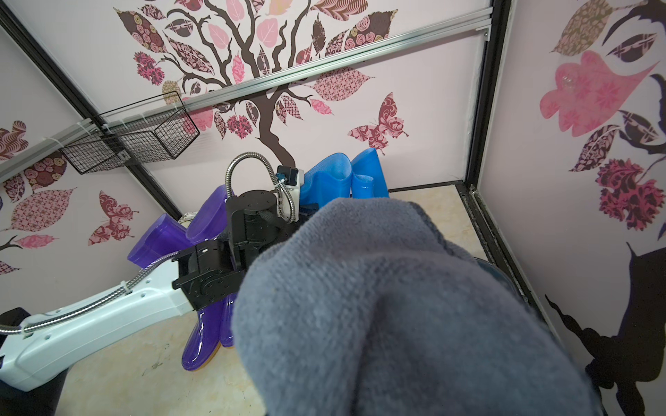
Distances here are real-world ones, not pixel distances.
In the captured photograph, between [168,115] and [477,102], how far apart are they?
3.118 feet

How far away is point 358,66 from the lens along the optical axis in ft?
2.14

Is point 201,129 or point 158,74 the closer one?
point 158,74

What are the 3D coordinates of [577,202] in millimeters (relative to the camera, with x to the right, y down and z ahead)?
(413, 4, 381)

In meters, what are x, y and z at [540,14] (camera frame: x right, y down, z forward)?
(0.386, -0.308, 0.415)

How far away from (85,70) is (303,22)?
0.70 m

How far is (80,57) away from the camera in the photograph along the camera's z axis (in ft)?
2.28

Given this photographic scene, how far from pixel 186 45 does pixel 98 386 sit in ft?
2.87

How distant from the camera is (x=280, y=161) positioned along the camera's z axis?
0.87 m

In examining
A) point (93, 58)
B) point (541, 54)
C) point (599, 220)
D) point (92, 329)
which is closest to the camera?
point (92, 329)

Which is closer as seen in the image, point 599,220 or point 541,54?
point 599,220

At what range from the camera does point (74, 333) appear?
0.26 meters

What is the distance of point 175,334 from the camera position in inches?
25.24

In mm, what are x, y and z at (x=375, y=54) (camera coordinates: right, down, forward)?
(133, -356, 611)

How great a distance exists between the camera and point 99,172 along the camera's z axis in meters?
0.82

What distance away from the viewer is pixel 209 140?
0.84m

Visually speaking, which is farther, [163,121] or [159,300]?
[163,121]

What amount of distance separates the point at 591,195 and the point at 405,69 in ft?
1.57

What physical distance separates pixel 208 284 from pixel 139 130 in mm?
754

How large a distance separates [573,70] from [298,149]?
0.67m

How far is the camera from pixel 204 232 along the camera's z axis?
482 mm

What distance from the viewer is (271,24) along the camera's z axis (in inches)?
23.93

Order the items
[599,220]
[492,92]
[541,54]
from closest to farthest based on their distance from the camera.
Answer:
[599,220] → [541,54] → [492,92]
